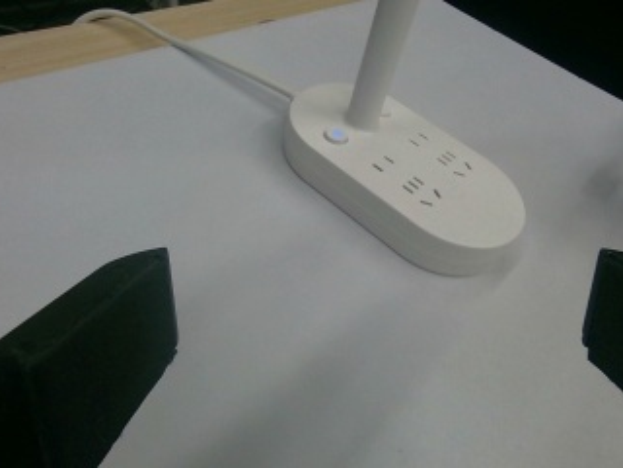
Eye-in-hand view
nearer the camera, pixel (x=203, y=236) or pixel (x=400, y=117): Pixel (x=203, y=236)
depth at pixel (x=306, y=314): 0.23m
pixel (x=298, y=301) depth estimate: 0.23m
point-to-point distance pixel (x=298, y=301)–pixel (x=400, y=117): 0.16m
